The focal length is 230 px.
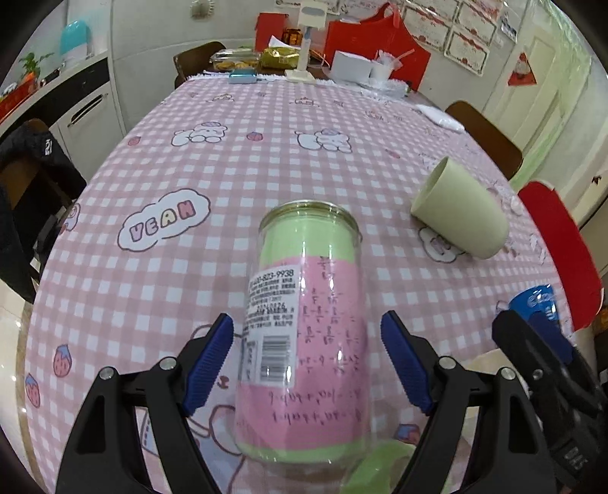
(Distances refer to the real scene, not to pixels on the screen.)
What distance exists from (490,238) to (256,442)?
254 millimetres

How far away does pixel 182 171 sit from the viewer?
22.4 centimetres

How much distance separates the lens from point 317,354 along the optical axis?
87 millimetres

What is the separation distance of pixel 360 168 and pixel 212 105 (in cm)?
28.1

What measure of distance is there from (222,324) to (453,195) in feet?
0.699

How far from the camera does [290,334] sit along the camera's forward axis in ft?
0.298

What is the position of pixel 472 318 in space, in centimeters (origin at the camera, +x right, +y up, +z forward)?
(16.6, -6.4, 18.5)

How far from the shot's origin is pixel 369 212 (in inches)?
9.23

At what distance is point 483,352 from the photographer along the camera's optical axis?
166 millimetres

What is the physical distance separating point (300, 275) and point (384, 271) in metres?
0.115

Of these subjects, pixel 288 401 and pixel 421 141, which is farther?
pixel 421 141

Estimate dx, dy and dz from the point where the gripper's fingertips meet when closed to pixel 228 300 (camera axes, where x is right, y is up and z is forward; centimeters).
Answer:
(-5.5, 0.2, 2.9)

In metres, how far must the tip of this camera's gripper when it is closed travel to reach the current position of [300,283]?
0.034

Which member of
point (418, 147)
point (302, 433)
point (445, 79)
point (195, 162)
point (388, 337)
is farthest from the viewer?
point (445, 79)

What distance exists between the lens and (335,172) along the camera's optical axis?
26.3cm

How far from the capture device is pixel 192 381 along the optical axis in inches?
2.61

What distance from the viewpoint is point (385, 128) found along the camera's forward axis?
0.376 metres

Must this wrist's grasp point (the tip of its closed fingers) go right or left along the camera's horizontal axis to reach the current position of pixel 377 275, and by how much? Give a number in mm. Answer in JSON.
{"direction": "right", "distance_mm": 62}

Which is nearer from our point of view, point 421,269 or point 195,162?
point 421,269

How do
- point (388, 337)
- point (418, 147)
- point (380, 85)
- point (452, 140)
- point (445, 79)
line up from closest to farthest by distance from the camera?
point (388, 337) < point (418, 147) < point (452, 140) < point (380, 85) < point (445, 79)

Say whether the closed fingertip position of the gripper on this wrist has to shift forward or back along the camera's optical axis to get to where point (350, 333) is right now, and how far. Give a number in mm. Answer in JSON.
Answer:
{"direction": "back", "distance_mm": 32}

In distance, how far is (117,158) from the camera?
0.223 m

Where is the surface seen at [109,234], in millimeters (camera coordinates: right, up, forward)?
(-188, 19, 166)

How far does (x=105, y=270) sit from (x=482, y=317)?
0.365 metres

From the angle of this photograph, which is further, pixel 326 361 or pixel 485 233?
pixel 485 233

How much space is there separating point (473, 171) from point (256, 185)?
436 millimetres

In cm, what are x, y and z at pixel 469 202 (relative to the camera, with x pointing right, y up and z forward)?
(15.6, 4.9, 18.0)
